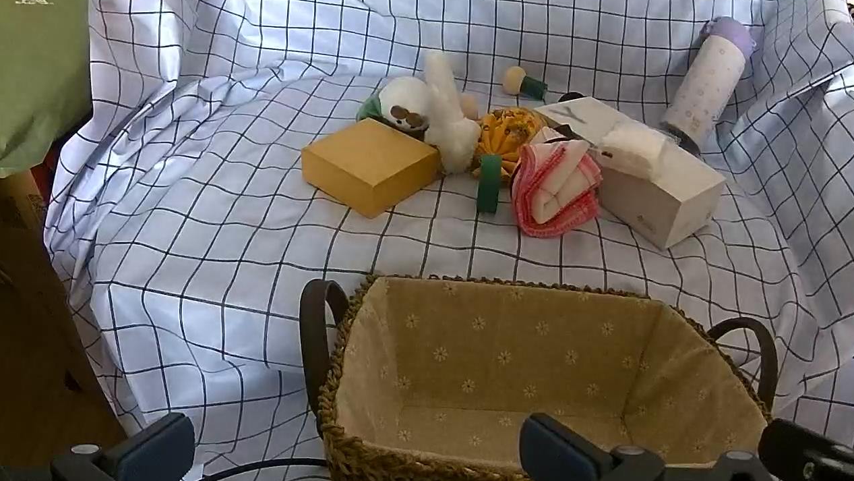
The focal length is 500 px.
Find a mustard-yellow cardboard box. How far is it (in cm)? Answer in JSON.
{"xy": [368, 164], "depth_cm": 39.3}
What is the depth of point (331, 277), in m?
0.35
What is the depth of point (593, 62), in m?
0.54
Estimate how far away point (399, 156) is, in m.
0.40
